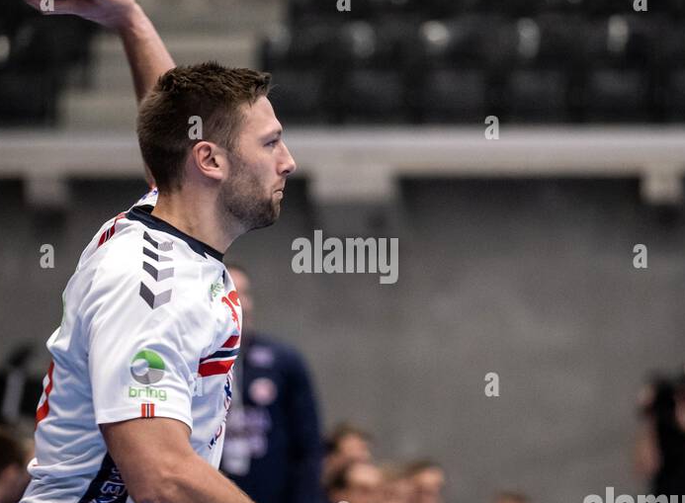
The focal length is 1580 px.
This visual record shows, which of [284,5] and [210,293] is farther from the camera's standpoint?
[284,5]

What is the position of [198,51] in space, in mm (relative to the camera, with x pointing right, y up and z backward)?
(-1065, 1472, -11736)

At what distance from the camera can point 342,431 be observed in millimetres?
8130

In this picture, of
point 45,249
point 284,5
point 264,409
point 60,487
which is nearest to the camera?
point 60,487

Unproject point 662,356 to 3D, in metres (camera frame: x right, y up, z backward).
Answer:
(2.18, -0.71, -10.74)

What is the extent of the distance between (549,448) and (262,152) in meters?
8.09

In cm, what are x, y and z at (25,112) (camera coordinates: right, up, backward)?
(-220, 97, -1103)

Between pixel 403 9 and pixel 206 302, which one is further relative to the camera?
pixel 403 9

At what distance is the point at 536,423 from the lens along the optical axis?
1084cm

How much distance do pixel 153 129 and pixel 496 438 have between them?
26.5 ft

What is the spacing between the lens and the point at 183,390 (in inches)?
107

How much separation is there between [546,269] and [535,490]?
5.00 feet

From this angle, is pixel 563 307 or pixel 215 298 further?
pixel 563 307

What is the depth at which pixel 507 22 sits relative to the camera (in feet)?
36.8

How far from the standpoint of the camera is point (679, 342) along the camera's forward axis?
35.2 feet

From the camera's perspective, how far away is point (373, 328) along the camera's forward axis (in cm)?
1104

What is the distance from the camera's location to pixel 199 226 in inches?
118

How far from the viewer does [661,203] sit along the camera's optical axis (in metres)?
10.7

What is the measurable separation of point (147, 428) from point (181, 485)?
114 millimetres

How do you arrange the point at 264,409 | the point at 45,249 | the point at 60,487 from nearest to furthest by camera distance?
the point at 60,487
the point at 264,409
the point at 45,249

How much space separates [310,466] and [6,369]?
3.25m

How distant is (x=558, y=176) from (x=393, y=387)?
1854mm

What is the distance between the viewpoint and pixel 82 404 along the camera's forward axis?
284 centimetres
